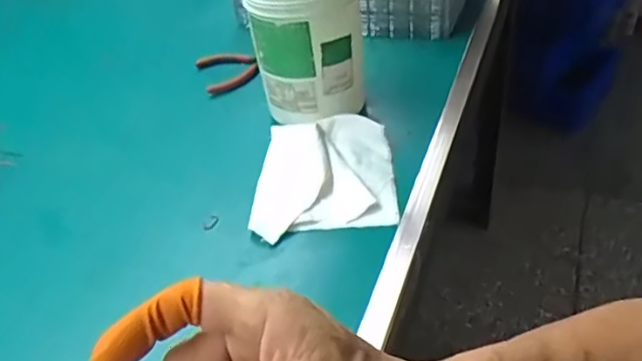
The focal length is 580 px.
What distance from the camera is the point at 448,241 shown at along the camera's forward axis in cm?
132.9

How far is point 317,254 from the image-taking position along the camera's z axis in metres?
0.444

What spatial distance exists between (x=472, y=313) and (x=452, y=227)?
0.749 ft

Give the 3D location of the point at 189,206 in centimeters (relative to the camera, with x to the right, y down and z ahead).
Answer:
(-11.5, 2.3, 50.7)

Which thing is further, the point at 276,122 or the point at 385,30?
the point at 385,30

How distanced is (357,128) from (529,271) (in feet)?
2.946

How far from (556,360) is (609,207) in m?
1.324

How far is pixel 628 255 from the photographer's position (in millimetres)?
1307

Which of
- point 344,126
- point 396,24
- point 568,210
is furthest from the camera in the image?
point 568,210

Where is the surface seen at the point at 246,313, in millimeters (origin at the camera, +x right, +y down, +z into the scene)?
(-31, 56, 242)

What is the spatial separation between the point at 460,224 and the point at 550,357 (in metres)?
1.129

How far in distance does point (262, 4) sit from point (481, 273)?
96.4 cm

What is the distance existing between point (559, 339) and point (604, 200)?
1.311 m

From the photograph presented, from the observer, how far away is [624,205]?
4.806 feet

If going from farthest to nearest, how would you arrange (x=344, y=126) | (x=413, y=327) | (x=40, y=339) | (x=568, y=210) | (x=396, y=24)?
(x=568, y=210)
(x=413, y=327)
(x=396, y=24)
(x=344, y=126)
(x=40, y=339)

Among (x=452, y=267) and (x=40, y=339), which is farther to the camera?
(x=452, y=267)

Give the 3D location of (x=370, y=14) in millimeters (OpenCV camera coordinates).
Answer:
(59, -200, 697)

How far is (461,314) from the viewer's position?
4.084ft

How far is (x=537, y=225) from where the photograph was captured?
5.010 ft

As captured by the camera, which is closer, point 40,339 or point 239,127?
point 40,339

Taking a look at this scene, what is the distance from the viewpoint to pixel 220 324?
247 millimetres

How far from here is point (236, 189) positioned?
1.659 ft

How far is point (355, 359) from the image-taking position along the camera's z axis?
24.2 cm
